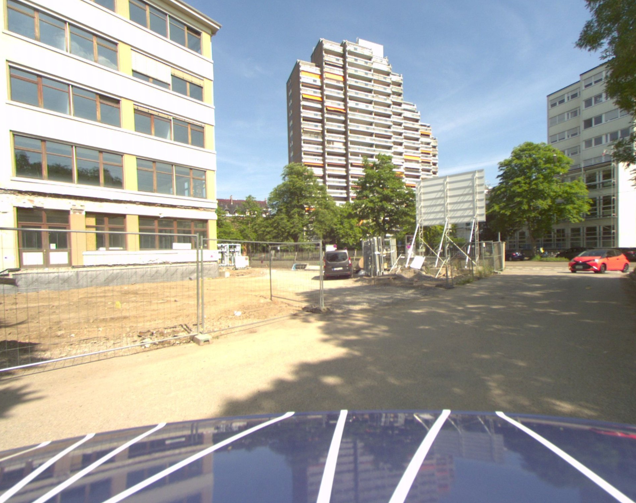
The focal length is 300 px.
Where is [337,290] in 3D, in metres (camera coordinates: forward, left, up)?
(14.33, -1.02, -1.86)

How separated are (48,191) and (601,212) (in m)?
53.8

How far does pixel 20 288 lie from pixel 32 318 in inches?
469

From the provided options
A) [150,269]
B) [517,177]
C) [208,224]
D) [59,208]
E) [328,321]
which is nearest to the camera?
[328,321]

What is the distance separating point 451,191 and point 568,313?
15.3 meters

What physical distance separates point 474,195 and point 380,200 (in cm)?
952

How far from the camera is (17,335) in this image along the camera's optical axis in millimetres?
7705

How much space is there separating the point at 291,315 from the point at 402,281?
8405 millimetres

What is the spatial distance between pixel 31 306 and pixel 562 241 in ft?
168

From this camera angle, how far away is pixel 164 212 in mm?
23937

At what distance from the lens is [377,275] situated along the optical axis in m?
17.4

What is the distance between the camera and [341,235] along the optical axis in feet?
172

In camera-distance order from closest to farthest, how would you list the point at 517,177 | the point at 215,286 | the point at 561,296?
the point at 561,296 → the point at 215,286 → the point at 517,177

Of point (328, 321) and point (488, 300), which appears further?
point (488, 300)

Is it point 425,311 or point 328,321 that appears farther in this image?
point 425,311

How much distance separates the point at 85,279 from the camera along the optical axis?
20602mm

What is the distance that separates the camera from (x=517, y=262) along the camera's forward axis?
102 feet

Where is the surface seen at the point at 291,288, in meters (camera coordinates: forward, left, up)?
(15.76, 1.30, -1.93)

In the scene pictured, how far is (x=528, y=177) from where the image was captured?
3205 cm

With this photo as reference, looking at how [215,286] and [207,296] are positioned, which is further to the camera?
[215,286]

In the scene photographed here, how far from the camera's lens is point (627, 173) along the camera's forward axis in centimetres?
617

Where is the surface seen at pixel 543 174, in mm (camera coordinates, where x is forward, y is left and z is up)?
(30930, -24573, 8367)

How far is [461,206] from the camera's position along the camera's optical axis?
20.4m
